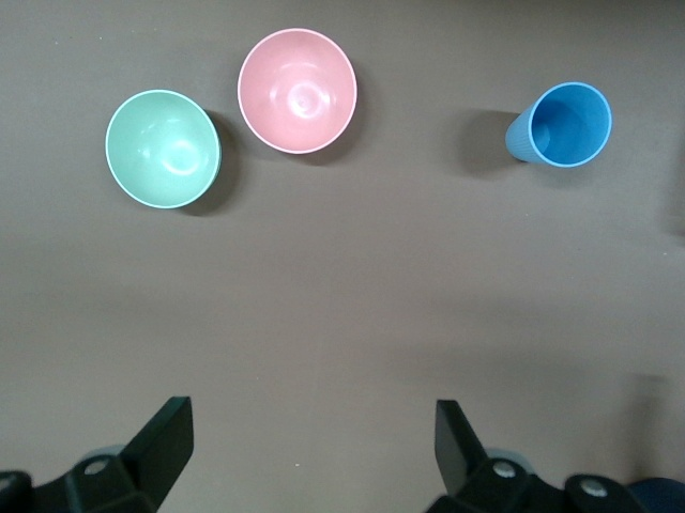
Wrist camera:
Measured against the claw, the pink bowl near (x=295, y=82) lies left.
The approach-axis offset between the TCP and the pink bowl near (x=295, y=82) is 37.1 cm.
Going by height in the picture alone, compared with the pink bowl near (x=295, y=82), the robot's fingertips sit lower.
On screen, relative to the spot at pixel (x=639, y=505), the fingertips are higher.
